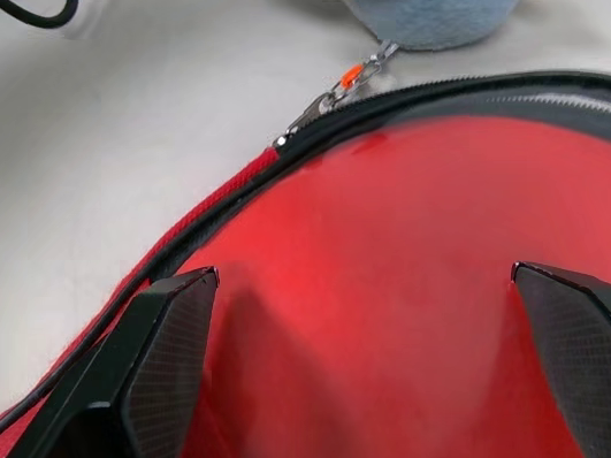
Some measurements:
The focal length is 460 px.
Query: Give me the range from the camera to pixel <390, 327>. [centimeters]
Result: 10.6
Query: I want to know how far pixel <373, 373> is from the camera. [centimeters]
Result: 10.1
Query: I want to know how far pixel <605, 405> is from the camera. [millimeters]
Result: 70
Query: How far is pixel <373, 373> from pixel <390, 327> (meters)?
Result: 0.012
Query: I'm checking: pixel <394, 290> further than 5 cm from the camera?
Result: yes
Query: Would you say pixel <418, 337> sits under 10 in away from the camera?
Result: yes
